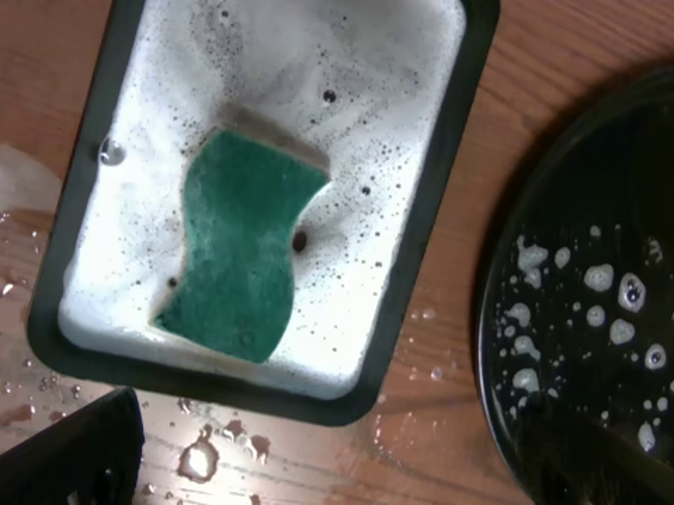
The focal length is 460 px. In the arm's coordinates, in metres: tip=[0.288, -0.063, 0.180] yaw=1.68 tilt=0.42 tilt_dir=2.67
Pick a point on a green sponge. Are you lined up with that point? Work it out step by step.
Green sponge: at (235, 246)
Where the gripper would land: (256, 283)
Gap right in the image ≈ -0.012 m
Gap up in the image ≈ 0.021 m
Image right, in the arm's axes = (cos(yaw), sin(yaw)) = (cos(1.68), sin(1.68)) = (-0.109, 0.994)
Image up, in the arm's axes = (-sin(yaw), cos(yaw)) = (-0.994, -0.109)
Move = gap right × image right + gap up × image up = -0.012 × (-0.109, 0.994) + 0.021 × (-0.994, -0.109) = (-0.020, -0.014) m
Goal = tip + move = (0.288, -0.063) + (-0.020, -0.014) = (0.268, -0.077) m
Distance to move = √((-0.020)² + (-0.014)²) = 0.024 m
Lined up (within 0.02 m)? 0.024 ≥ 0.02, so no
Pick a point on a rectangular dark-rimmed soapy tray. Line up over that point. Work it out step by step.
Rectangular dark-rimmed soapy tray: at (431, 211)
Where the gripper would land: (256, 283)
Gap right in the image ≈ 0.111 m
Gap up in the image ≈ 0.041 m
Image right, in the arm's axes = (cos(yaw), sin(yaw)) = (cos(1.68), sin(1.68)) = (-0.109, 0.994)
Image up, in the arm's axes = (-sin(yaw), cos(yaw)) = (-0.994, -0.109)
Move = gap right × image right + gap up × image up = 0.111 × (-0.109, 0.994) + 0.041 × (-0.994, -0.109) = (-0.053, 0.106) m
Goal = tip + move = (0.288, -0.063) + (-0.053, 0.106) = (0.235, 0.043) m
Distance to move = √((-0.053)² + 0.106²) = 0.119 m
Lined up before moving (within 0.02 m)? 0.119 ≥ 0.02, so no
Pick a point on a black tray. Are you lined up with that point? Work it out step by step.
Black tray: at (580, 349)
Where the gripper would land: (256, 283)
Gap right in the image ≈ 0.235 m
Gap up in the image ≈ -0.059 m
Image right, in the arm's axes = (cos(yaw), sin(yaw)) = (cos(1.68), sin(1.68)) = (-0.109, 0.994)
Image up, in the arm's axes = (-sin(yaw), cos(yaw)) = (-0.994, -0.109)
Move = gap right × image right + gap up × image up = 0.235 × (-0.109, 0.994) + (-0.059) × (-0.994, -0.109) = (0.033, 0.240) m
Goal = tip + move = (0.288, -0.063) + (0.033, 0.240) = (0.321, 0.177) m
Distance to move = √(0.033² + 0.240²) = 0.242 m
Lined up (within 0.02 m)? 0.242 ≥ 0.02, so no
